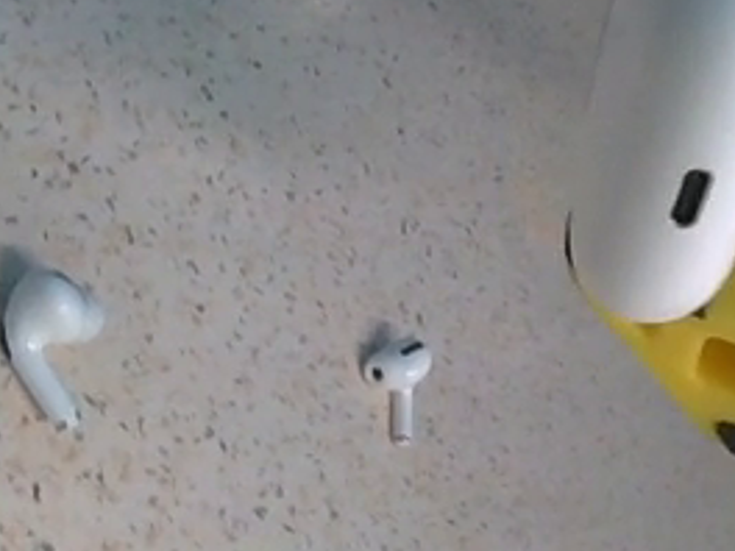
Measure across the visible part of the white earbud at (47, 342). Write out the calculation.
Actual span: about 2.6 cm
Opposite edges: (33, 400), (64, 276)
Apparent span = sqrt((64 - 33)^2 + (400 - 276)^2) = 128 px
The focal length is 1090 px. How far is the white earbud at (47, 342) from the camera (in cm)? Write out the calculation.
Distance from the camera = focal length * actual span / apparent span = 1090 * 2.6 / 128 = 22.1 cm
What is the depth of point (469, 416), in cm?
38.4
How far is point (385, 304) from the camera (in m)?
0.351
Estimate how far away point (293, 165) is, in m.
0.322
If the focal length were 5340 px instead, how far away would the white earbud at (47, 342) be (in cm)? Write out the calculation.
Distance from the camera = focal length * actual span / apparent span = 5340 * 2.6 / 128 = 108.5 cm
